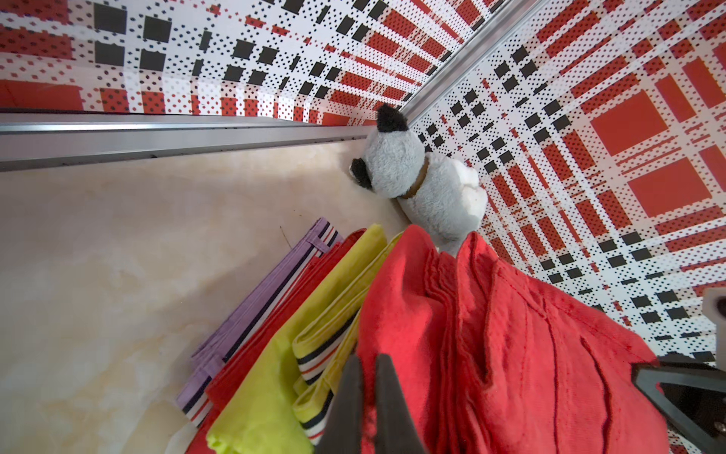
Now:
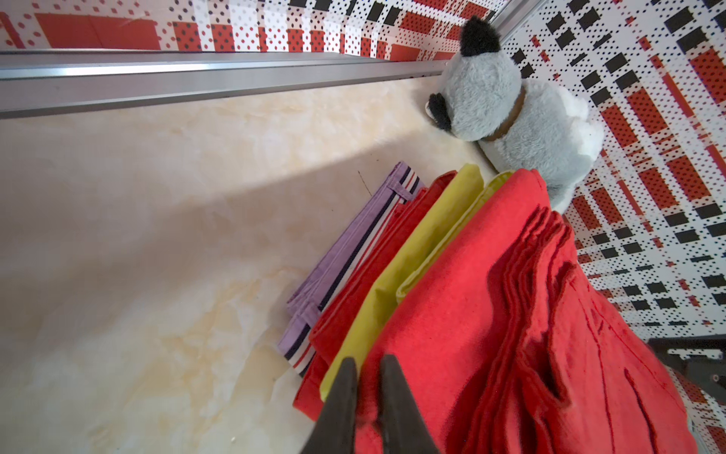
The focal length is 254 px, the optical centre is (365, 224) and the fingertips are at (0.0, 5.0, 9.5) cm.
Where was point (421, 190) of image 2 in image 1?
[336, 244]
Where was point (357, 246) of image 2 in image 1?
[271, 297]
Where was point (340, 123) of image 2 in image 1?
[266, 182]
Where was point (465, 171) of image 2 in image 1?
[370, 231]
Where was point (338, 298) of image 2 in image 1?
[243, 348]
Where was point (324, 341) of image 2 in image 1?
[220, 391]
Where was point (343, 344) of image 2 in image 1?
[235, 393]
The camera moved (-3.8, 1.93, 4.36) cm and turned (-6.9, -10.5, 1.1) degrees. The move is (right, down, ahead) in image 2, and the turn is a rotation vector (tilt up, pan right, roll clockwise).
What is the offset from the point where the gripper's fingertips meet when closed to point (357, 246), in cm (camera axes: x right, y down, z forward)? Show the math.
In image 1: (271, 297)
Lens distortion: small
Without the rotation = (271, 297) rotated by (6.9, 10.5, -1.1) degrees = (324, 263)
Shift in x = 324 - 357 = -33 px
Pixels from centre = 324 - 365 = -41 px
Depth = (focal length * move right - pixels from centre * move ahead) / shift = (254 * (-3.8) - (-41) * 4.36) / (-33) = (-965.2 - (-178.76)) / (-33) = -786.44 / (-33) = 23.8 cm
Right of the camera ~ -0.7 cm
Down from the camera ~ 1.9 cm
From the fingertips = (right, down, depth) - fingertips = (-0.7, 1.9, 23.8) - (0.0, 5.0, 9.5) = (-0.7, -3.1, 14.3) cm
Between the fingers? no
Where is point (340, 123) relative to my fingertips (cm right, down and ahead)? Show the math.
In image 1: (266, 182)
Lens distortion: small, but non-square pixels can throw off triangulation
Estimated depth ~ 28.0 cm
Right of the camera ~ -2.7 cm
Down from the camera ~ -10.4 cm
From the fingertips = (right, down, depth) - fingertips = (-2.7, -10.4, 28.0) - (0.0, 5.0, 9.5) = (-2.7, -15.4, 18.5) cm
Between the fingers? no
